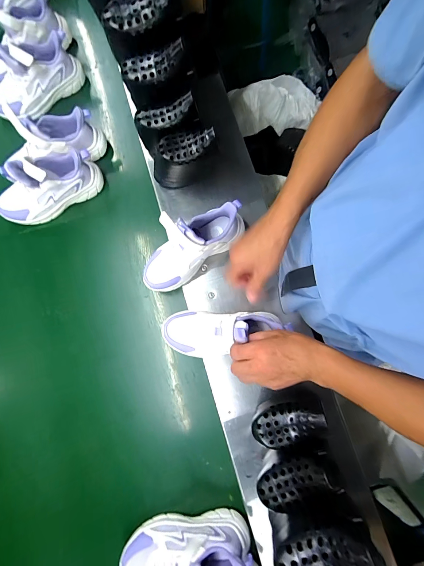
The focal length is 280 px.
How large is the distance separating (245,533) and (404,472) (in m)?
0.80

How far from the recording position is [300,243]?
0.47 metres

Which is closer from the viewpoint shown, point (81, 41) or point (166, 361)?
point (166, 361)

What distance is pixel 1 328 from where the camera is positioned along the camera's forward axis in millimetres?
623

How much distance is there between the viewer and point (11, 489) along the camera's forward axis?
612 mm

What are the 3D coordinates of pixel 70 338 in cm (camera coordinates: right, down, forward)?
(-31.5, 12.4, 64.1)

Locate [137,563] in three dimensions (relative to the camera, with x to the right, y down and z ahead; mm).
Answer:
(-132, 498, 513)

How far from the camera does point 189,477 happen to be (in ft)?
1.91

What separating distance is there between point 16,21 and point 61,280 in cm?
59.7

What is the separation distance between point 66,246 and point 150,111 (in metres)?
0.36

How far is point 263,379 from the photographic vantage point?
0.42m

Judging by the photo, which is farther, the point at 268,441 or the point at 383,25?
the point at 268,441

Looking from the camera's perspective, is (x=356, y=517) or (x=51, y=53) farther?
(x=51, y=53)

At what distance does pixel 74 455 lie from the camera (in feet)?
2.03

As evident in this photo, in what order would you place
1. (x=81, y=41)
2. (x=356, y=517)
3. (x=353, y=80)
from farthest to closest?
(x=81, y=41) > (x=356, y=517) > (x=353, y=80)

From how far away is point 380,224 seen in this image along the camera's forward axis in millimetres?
257

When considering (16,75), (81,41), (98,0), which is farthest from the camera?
(81,41)

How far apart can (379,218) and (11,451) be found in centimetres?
80.2

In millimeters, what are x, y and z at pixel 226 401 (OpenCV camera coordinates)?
(30, 241, 577)

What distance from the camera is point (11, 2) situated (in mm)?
741

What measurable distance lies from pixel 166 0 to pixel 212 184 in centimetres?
32.1

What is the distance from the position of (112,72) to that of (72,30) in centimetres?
17.3

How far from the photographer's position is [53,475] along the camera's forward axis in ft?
2.00
